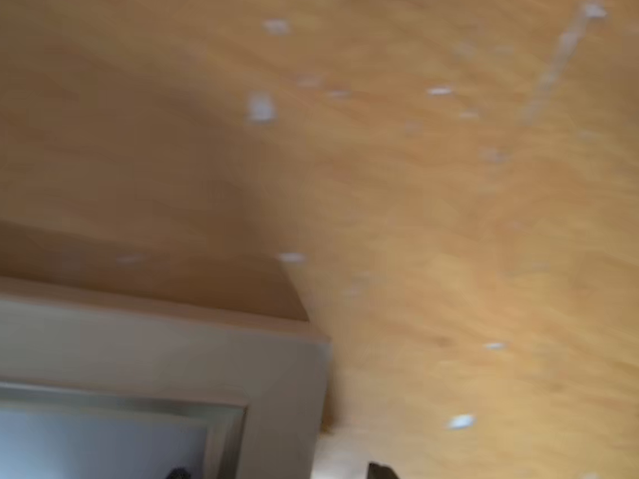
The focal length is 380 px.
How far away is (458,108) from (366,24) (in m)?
0.04

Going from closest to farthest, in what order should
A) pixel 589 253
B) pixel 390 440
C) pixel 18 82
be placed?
pixel 18 82 < pixel 390 440 < pixel 589 253

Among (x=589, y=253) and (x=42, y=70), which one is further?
(x=589, y=253)

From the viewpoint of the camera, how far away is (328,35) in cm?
10.9

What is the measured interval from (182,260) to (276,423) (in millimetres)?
45

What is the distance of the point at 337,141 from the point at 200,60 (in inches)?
1.64

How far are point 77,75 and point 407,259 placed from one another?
0.325ft

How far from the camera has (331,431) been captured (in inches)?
4.25

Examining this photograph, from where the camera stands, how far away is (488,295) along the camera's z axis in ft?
0.41

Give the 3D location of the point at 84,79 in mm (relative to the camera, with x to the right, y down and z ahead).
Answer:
(-57, -37, 88)

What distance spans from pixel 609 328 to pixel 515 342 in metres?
0.04

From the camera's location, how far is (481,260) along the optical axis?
125 mm

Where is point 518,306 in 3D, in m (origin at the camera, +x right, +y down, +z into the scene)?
(0.062, 0.021, 0.129)

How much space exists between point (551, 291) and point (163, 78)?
132 millimetres

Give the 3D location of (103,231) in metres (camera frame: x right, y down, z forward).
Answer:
(-0.054, -0.002, 0.089)

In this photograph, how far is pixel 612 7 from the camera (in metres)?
0.14

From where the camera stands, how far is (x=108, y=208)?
89 millimetres

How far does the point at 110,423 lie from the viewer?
0.08m

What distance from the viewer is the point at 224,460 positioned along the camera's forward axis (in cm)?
8.1

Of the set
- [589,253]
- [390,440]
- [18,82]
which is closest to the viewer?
[18,82]

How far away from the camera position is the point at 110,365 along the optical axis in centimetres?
6.9

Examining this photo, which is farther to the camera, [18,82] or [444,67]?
[444,67]

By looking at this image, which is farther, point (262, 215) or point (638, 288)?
point (638, 288)
